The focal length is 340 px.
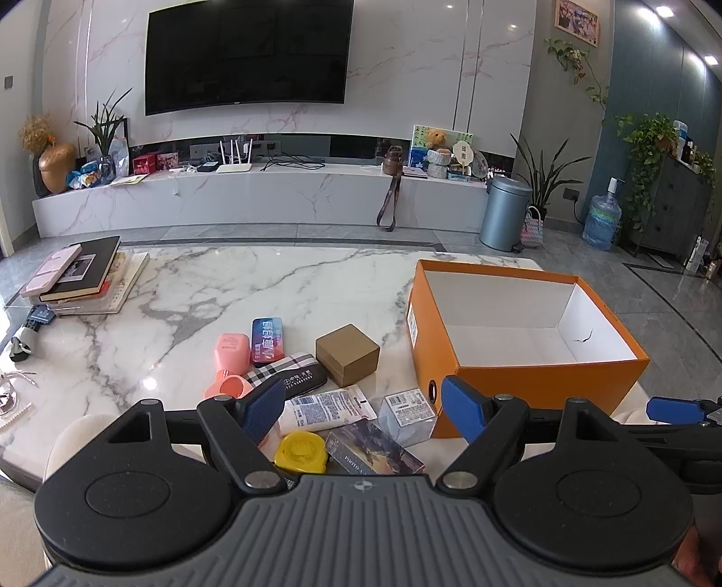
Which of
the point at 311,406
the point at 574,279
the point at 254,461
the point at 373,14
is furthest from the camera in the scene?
the point at 373,14

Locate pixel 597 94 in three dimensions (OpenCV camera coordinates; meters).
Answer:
(1.738, -1.529, 1.671)

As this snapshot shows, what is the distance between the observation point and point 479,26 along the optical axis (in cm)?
146.1

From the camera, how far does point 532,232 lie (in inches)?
73.83

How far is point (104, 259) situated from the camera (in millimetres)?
527

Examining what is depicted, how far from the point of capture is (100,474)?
48mm

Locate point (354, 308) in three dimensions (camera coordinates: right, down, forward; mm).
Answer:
(-14, 13, 559)

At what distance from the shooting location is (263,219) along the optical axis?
183.7cm

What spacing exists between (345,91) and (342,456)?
1.949 metres

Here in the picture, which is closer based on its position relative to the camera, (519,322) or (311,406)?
(311,406)

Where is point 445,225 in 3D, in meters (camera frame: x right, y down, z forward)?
(0.503, -0.460, 1.964)

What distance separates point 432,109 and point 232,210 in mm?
1341

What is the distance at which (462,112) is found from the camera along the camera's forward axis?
1.803 metres

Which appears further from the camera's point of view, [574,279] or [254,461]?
[574,279]

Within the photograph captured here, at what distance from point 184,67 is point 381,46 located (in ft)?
3.757

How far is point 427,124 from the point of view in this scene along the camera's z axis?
1843mm

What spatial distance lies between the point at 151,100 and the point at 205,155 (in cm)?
53.4

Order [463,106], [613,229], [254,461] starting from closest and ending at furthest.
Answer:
1. [254,461]
2. [463,106]
3. [613,229]

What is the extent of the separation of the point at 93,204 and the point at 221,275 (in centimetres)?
186.0

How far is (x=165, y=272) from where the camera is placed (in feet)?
1.991

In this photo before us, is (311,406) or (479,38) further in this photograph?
(479,38)

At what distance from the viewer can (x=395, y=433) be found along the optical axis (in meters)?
0.339

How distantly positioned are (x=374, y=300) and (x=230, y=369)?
0.284 m
